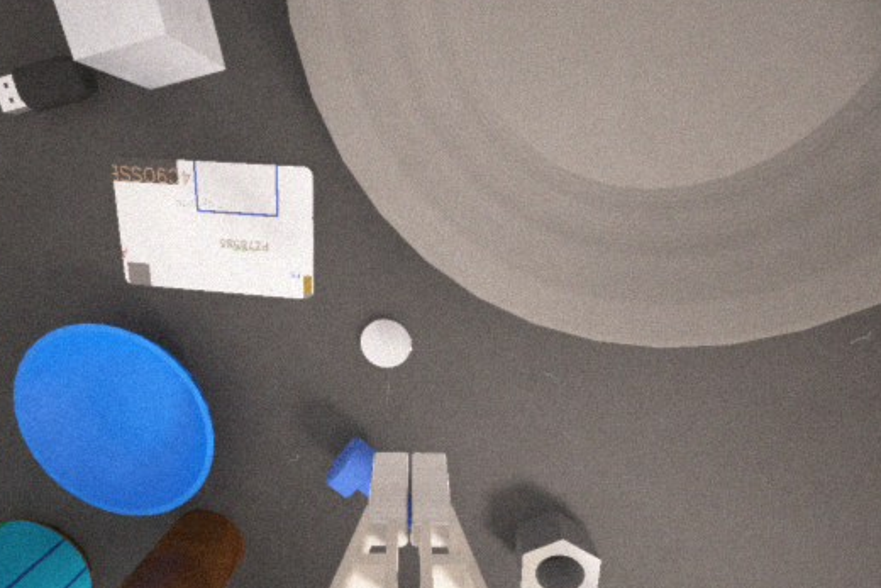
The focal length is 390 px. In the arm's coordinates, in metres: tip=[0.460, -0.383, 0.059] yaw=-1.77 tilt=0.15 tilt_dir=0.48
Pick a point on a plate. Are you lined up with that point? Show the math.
Plate: at (641, 97)
Spot straight below the gripper: (422, 380)
Offset right in the image ≈ 0.073 m
Offset up in the image ≈ 0.113 m
Image right, in the arm's axes = (cos(yaw), sin(yaw)) = (cos(-1.77), sin(-1.77)) = (-0.198, -0.980)
Image up, in the arm's axes = (-sin(yaw), cos(yaw)) = (0.980, -0.198)
Move = offset right · image right + offset up · image up = 0.073 · (-0.198, -0.980) + 0.113 · (0.980, -0.198) = (0.096, -0.094) m
Goal = tip + move = (0.460, -0.383) + (0.096, -0.094) = (0.556, -0.477) m
Distance to move = √(0.096² + (-0.094)²) = 0.134 m
Lined up (within 0.02 m)? 0.134 ≥ 0.02, so no
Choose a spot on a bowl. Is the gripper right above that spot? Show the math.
Bowl: at (114, 419)
Spot straight below the gripper: (422, 380)
Offset right in the image ≈ -0.150 m
Offset up in the image ≈ -0.027 m
Image right, in the arm's axes = (cos(yaw), sin(yaw)) = (cos(-1.77), sin(-1.77)) = (-0.198, -0.980)
Image up, in the arm's axes = (-sin(yaw), cos(yaw)) = (0.980, -0.198)
Move = offset right · image right + offset up · image up = -0.150 · (-0.198, -0.980) + (-0.027) · (0.980, -0.198) = (0.003, 0.152) m
Goal = tip + move = (0.460, -0.383) + (0.003, 0.152) = (0.463, -0.231) m
Distance to move = √(0.003² + 0.152²) = 0.152 m
Lined up (within 0.02 m)? 0.152 ≥ 0.02, so no
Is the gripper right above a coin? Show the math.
Coin: at (385, 343)
Spot straight below the gripper: (422, 380)
Offset right in the image ≈ -0.017 m
Offset up in the image ≈ 0.018 m
Image right, in the arm's axes = (cos(yaw), sin(yaw)) = (cos(-1.77), sin(-1.77)) = (-0.198, -0.980)
Image up, in the arm's axes = (-sin(yaw), cos(yaw)) = (0.980, -0.198)
Move = offset right · image right + offset up · image up = -0.017 · (-0.198, -0.980) + 0.018 · (0.980, -0.198) = (0.021, 0.013) m
Goal = tip + move = (0.460, -0.383) + (0.021, 0.013) = (0.481, -0.370) m
Distance to move = √(0.021² + 0.013²) = 0.025 m
Lined up (within 0.02 m)? 0.025 ≥ 0.02, so no
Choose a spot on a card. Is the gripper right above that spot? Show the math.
Card: at (216, 226)
Spot straight below the gripper: (422, 380)
Offset right in the image ≈ -0.089 m
Offset up in the image ≈ 0.066 m
Image right, in the arm's axes = (cos(yaw), sin(yaw)) = (cos(-1.77), sin(-1.77)) = (-0.198, -0.980)
Image up, in the arm's axes = (-sin(yaw), cos(yaw)) = (0.980, -0.198)
Move = offset right · image right + offset up · image up = -0.089 · (-0.198, -0.980) + 0.066 · (0.980, -0.198) = (0.082, 0.074) m
Goal = tip + move = (0.460, -0.383) + (0.082, 0.074) = (0.542, -0.309) m
Distance to move = √(0.082² + 0.074²) = 0.110 m
Lined up (within 0.02 m)? 0.110 ≥ 0.02, so no
